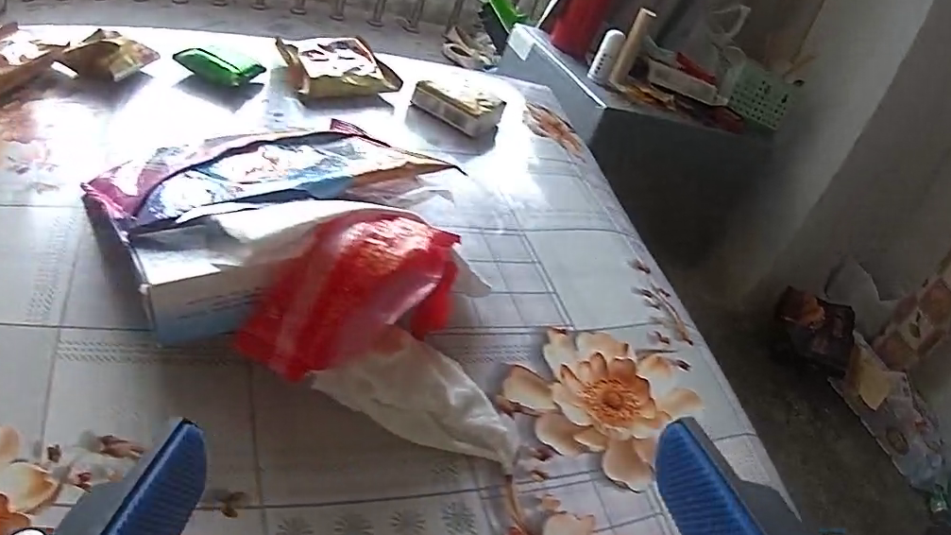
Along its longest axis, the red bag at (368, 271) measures 0.099 m.
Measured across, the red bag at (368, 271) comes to 0.058 m.
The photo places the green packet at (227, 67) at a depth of 0.464 m.
